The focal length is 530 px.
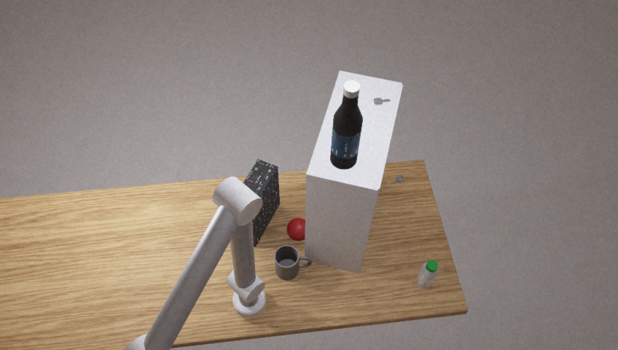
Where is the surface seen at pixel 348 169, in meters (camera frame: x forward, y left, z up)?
(1.165, -0.087, 0.012)

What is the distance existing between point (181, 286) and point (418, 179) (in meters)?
0.931

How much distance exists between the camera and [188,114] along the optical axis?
2.802 metres

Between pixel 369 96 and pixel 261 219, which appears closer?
pixel 369 96

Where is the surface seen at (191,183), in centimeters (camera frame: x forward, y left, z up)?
(166.2, 36.9, -2.6)

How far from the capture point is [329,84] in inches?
115.65

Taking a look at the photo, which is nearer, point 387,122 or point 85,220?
point 387,122

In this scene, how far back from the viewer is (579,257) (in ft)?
7.771

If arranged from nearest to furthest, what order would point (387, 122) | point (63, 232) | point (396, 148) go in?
1. point (387, 122)
2. point (63, 232)
3. point (396, 148)

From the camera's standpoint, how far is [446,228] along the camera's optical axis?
8.005 feet

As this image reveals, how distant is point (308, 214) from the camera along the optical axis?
1.298 meters

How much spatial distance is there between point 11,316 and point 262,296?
67.4 centimetres

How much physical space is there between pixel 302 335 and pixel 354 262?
834mm

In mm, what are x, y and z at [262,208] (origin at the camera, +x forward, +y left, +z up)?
(1468, 128, -94)

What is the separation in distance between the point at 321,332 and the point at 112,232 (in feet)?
3.252

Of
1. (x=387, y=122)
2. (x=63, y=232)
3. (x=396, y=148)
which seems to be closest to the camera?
(x=387, y=122)

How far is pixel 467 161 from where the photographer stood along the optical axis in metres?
2.655

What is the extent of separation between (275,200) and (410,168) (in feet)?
1.518

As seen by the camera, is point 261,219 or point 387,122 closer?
point 387,122

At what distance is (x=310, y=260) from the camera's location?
1.452 m

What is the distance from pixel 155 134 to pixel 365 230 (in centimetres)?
174.1

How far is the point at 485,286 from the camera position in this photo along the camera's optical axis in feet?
7.490

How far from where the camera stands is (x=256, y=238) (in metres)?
1.512
